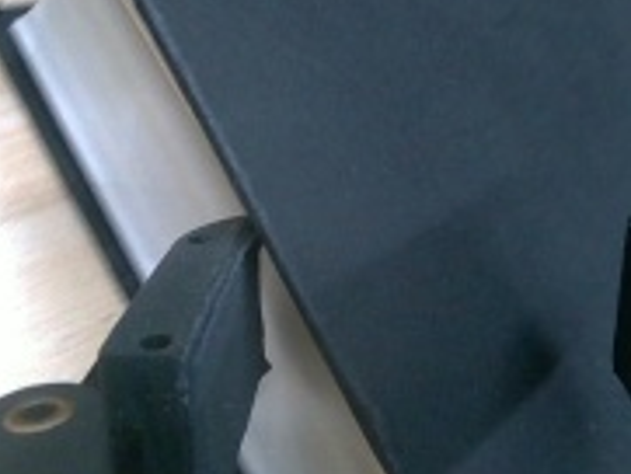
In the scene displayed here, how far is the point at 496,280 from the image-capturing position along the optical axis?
111 millimetres

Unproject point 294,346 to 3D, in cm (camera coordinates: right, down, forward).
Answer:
(-0.2, 1.4, 9.9)

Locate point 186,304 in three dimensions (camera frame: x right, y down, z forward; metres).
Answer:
(-0.013, 0.007, 0.078)

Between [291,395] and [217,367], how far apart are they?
26 mm

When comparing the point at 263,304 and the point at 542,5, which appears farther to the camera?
the point at 542,5

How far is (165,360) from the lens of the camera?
0.228 feet

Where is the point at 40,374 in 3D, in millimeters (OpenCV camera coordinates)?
(-41, 21, 117)

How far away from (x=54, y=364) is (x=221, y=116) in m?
0.05

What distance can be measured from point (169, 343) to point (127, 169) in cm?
5.7

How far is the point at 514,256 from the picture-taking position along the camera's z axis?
116 millimetres

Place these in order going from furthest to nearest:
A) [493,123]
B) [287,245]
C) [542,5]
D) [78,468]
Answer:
[542,5] → [493,123] → [287,245] → [78,468]

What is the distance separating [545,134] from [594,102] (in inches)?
1.06

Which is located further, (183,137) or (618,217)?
(618,217)

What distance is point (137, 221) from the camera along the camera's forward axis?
0.12 meters

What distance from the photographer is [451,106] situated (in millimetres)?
124

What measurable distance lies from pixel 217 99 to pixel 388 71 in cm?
3.4

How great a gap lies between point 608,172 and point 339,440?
0.290 feet

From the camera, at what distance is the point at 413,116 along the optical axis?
0.11m

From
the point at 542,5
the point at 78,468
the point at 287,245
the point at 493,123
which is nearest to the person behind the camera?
the point at 78,468

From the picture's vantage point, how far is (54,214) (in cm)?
12.7

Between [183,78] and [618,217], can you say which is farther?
[618,217]

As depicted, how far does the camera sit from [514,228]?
4.73 inches

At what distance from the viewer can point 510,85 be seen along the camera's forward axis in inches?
5.54
